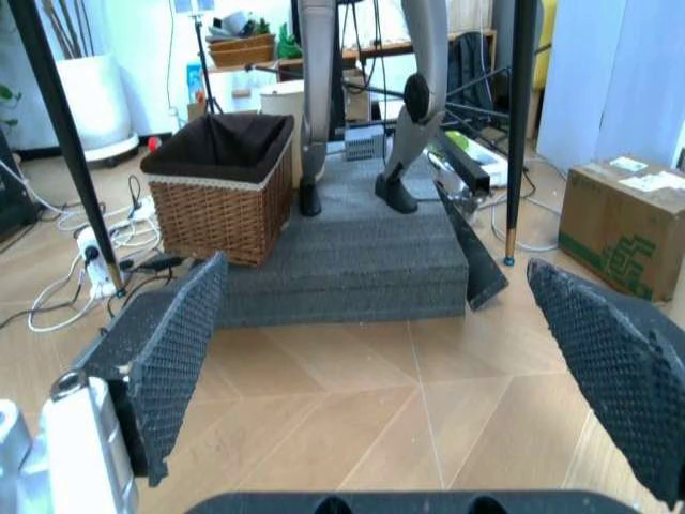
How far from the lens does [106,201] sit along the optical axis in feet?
5.88

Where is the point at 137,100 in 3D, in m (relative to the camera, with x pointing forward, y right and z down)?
(2.459, -1.432, -0.830)

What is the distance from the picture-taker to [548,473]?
58.7cm

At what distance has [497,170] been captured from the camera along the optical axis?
1469mm

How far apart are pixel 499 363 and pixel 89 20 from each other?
9.375 feet

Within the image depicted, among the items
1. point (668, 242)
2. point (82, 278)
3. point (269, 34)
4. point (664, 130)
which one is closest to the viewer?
point (668, 242)

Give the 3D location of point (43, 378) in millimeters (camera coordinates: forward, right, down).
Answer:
(873, -753, 239)

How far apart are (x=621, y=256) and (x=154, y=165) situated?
123.0 centimetres

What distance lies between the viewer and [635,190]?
0.87 metres

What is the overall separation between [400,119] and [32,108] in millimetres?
2778

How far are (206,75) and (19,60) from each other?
151.8 centimetres

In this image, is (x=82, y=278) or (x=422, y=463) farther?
(x=82, y=278)

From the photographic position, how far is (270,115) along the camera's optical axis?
1219 millimetres

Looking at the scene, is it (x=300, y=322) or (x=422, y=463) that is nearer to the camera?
(x=422, y=463)

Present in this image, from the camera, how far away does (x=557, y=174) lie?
153.8 centimetres

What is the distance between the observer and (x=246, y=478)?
64.4 cm

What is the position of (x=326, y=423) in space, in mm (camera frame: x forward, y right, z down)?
(711, -22, 261)

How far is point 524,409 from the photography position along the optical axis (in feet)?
2.24

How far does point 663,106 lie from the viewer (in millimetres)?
1001

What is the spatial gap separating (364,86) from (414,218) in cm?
112.3

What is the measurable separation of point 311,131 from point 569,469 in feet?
2.61

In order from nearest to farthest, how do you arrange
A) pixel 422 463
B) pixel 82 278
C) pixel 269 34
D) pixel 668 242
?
pixel 422 463 → pixel 668 242 → pixel 82 278 → pixel 269 34

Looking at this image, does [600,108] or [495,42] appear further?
[495,42]
